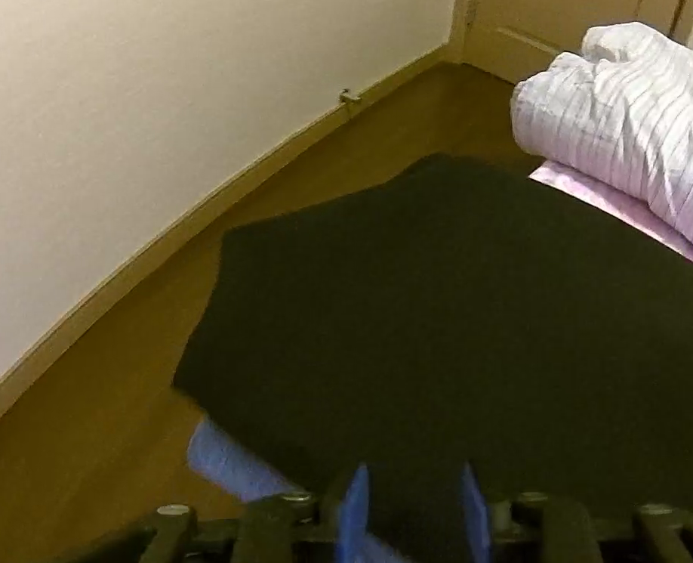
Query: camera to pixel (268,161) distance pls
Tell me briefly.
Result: The depth of pixel (268,161) is 139.8 centimeters.
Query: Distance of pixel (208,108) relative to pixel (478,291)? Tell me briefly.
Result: The distance of pixel (478,291) from pixel (208,108) is about 104.3 centimeters.
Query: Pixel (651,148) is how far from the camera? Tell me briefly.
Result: Pixel (651,148) has a depth from the camera of 58.2 centimeters.
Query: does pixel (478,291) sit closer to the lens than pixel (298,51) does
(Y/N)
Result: Y
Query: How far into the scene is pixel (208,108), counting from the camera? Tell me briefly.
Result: In this image, the depth of pixel (208,108) is roughly 114.2 centimeters.
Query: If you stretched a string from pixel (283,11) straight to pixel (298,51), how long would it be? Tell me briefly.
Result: The distance separating pixel (283,11) and pixel (298,51) is roughly 13.5 centimeters.
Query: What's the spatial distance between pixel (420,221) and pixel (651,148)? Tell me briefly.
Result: The real-world distance between pixel (420,221) and pixel (651,148) is approximately 47.4 centimeters.
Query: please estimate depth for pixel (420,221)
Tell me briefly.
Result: From the lens, pixel (420,221) is about 25.6 centimeters away.
